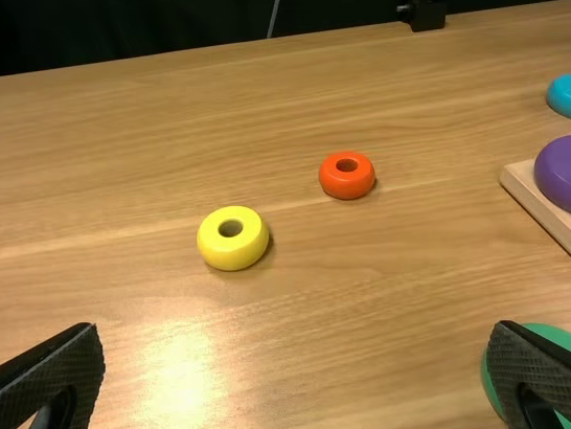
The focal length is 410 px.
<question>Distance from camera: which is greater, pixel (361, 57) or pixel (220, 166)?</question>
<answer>pixel (361, 57)</answer>
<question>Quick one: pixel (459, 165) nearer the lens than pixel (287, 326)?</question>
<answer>no</answer>
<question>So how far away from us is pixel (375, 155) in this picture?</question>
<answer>354 mm</answer>
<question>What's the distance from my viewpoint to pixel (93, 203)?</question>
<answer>339 mm</answer>
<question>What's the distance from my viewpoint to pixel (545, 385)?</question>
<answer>65 mm</answer>
